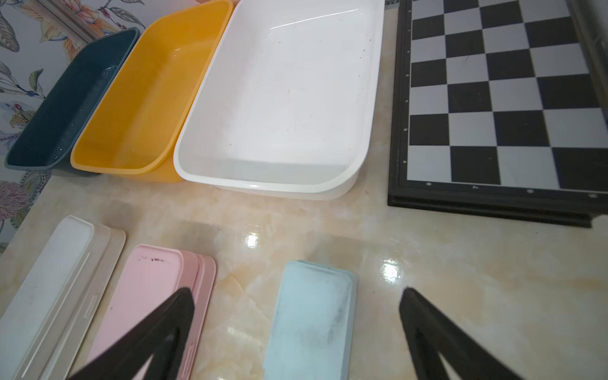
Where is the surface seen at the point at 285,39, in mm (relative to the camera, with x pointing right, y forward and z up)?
(-24, 409, 257)

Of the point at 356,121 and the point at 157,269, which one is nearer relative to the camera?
the point at 157,269

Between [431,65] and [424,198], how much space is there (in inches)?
5.99

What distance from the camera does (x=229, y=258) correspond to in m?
0.28

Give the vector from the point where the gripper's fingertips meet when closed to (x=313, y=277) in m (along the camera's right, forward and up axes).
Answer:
(0.013, 0.094, -0.027)

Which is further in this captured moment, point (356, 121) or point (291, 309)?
point (356, 121)

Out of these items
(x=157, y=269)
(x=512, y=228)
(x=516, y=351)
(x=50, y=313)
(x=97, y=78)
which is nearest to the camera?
(x=516, y=351)

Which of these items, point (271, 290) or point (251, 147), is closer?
point (271, 290)

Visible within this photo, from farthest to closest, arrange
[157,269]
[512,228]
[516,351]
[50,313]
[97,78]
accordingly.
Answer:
[97,78]
[50,313]
[157,269]
[512,228]
[516,351]

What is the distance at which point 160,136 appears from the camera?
0.43m

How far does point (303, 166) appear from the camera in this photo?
0.29 metres

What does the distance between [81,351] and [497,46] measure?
63.8 centimetres

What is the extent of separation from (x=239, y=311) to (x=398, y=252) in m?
0.19

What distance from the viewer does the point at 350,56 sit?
0.34 metres

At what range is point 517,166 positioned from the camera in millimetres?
183

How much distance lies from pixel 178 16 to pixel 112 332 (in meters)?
0.54

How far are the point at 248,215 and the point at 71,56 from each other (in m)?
0.70

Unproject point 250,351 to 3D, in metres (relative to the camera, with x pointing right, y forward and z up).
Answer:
(-0.052, 0.231, -0.171)

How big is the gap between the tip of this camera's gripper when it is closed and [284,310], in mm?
106

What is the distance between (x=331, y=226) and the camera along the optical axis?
25.4 cm

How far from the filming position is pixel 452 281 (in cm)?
19.8

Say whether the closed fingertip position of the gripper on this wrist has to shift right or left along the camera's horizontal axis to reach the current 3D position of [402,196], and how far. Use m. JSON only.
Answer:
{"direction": "right", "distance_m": 0.103}

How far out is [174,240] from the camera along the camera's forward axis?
1.060 feet

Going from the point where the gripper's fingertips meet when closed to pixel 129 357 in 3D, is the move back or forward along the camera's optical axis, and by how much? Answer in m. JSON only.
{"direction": "back", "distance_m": 0.034}

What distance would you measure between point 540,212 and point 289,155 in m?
0.27

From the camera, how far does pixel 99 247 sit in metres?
0.31

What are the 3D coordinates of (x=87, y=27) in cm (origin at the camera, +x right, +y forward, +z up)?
(-57.6, 58.0, 39.7)
